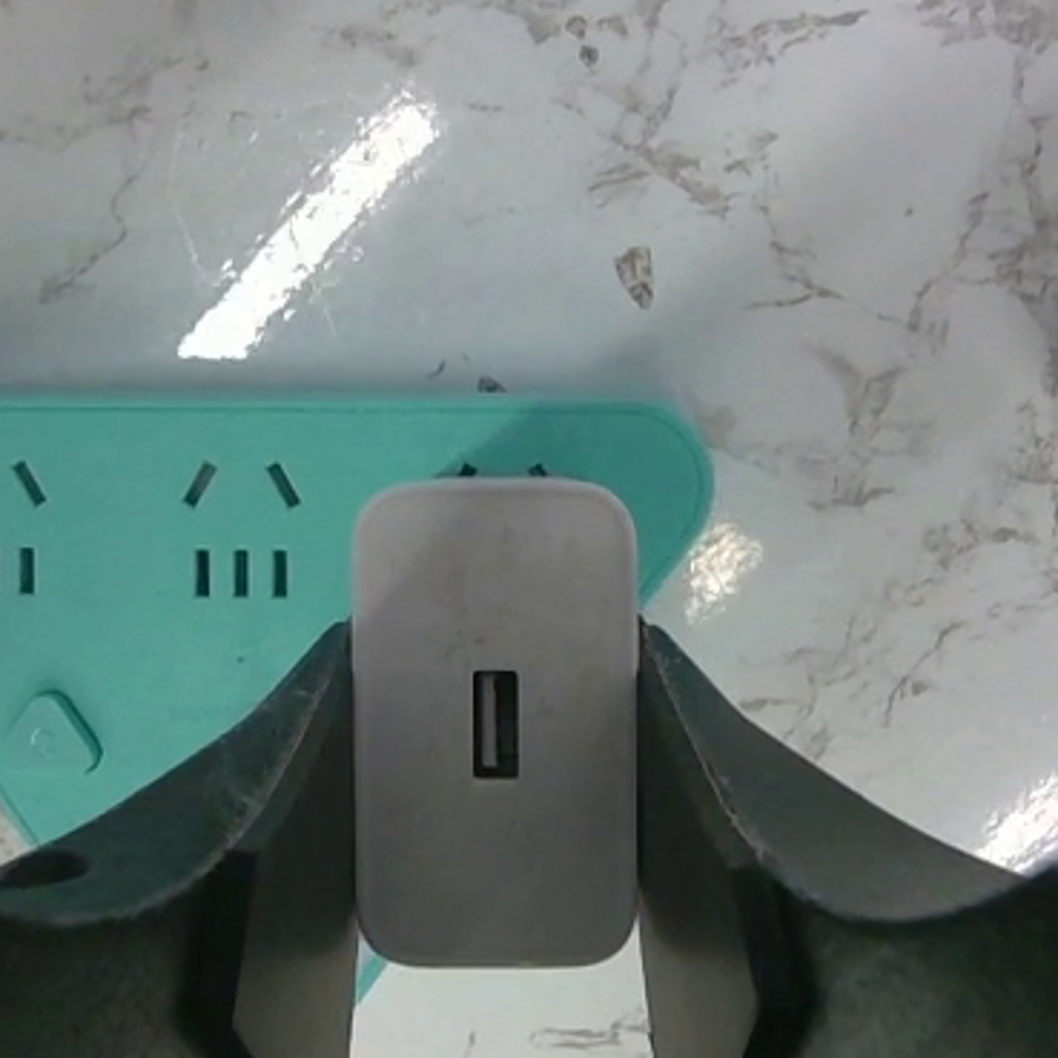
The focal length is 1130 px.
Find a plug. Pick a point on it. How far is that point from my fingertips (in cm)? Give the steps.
Where the fingertips would meet: at (499, 652), depth: about 14.9 cm
Plug: at (497, 629), depth: about 12.3 cm
Forward = object depth - fingertip depth = 12.3 - 14.9 = -2.6 cm
Right of the fingertips: about 0.0 cm
Down from the fingertips: about -0.6 cm
Total distance = sqrt(forward^2 + right^2 + down^2) = sqrt((-2.6)^2 + 0.0^2 + (-0.6)^2) = 2.7 cm
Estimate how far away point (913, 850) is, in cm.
7.6
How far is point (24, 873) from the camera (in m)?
0.073
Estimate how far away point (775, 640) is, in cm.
21.5
